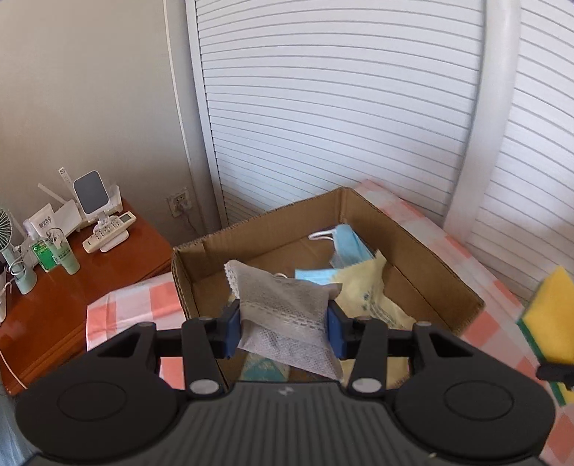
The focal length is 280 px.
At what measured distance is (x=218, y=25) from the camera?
0.552 metres

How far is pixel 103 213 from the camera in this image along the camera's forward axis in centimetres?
52.8

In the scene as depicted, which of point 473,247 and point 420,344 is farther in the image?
point 473,247

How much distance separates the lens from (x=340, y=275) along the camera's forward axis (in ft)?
0.862

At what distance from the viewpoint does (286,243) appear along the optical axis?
38.4 cm

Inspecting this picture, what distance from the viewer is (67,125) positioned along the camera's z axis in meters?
0.512

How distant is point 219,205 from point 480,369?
1022 mm

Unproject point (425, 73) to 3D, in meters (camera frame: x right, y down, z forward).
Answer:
(0.219, -0.254, 0.344)

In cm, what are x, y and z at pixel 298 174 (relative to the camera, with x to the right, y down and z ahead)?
(2.7, -14.4, 67.1)

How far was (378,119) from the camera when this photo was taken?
17.85 inches

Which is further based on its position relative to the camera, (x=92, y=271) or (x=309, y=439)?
(x=92, y=271)

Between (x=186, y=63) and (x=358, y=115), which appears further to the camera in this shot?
(x=186, y=63)

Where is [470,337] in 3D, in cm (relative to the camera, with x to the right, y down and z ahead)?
(22.3, 12.5, 26.4)

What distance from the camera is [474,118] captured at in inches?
11.85

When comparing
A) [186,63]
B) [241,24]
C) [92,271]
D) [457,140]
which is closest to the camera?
[457,140]

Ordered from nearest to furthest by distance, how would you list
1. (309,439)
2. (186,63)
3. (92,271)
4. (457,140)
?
(309,439), (457,140), (92,271), (186,63)

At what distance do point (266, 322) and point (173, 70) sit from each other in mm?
828

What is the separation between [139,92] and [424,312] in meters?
0.843

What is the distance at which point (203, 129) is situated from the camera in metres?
0.826

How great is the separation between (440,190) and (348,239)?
25.2 centimetres

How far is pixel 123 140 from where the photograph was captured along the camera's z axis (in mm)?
670

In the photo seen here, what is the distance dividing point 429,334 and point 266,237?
11.40 inches

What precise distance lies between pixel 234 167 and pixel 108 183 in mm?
398
